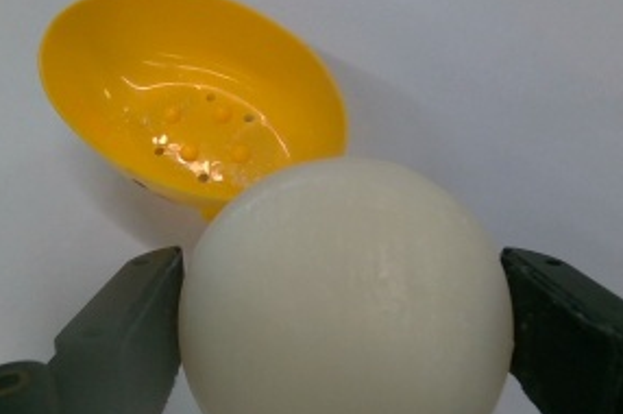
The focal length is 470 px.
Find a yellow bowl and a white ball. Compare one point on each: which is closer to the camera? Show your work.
Yellow bowl: pixel (186, 86), depth ≈ 19.4 cm
White ball: pixel (347, 308), depth ≈ 7.4 cm
Comparison: 7.4 < 19.4
Answer: white ball
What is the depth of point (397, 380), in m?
0.073
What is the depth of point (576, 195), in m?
0.191
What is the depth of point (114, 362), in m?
0.065
